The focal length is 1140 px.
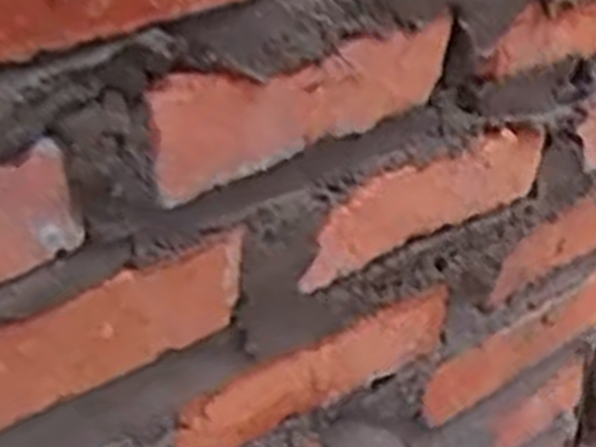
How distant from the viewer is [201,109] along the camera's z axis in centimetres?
38.7

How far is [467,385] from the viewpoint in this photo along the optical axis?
58.8 cm

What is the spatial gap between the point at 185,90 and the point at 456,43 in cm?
13.4

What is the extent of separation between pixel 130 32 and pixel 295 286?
0.148m

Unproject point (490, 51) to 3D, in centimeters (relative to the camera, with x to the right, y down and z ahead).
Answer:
(8.1, -7.2, 47.3)

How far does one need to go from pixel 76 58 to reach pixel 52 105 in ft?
0.051

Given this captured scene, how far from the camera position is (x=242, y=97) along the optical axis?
395 millimetres

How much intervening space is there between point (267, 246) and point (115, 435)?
8.9 cm

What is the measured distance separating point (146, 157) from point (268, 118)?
0.052 m

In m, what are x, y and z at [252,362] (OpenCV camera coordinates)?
(-0.018, 0.056, 0.463)

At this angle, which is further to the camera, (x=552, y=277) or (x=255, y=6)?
(x=552, y=277)

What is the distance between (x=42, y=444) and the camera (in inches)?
15.91

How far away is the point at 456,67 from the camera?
1.561 feet

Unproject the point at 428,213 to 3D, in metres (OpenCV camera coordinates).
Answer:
(0.057, -0.004, 0.501)

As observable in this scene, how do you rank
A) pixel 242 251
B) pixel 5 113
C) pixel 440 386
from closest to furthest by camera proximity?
pixel 5 113, pixel 242 251, pixel 440 386

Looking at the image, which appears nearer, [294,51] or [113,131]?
[113,131]

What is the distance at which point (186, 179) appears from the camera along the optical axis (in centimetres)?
39.4

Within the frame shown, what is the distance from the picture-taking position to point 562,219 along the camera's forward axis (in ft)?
1.916

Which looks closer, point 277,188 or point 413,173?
point 277,188

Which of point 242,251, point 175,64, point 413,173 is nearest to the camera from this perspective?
point 175,64

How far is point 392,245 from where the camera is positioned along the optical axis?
19.39 inches

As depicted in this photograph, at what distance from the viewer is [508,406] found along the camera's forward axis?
63.2cm

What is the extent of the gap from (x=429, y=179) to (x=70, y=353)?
175 mm
